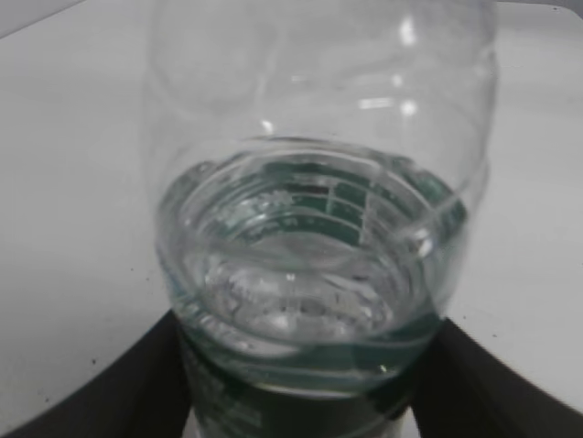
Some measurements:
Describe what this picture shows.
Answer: A clear, shiny plastic container with a dark green band is held between two dark gripper fingers above a pale surface.
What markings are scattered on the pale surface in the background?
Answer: Small dark specks
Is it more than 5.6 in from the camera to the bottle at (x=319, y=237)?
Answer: yes
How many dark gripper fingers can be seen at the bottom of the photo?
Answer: Two
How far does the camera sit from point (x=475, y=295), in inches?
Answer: approx. 7.1 in
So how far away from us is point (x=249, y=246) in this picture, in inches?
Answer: approx. 7.7 in
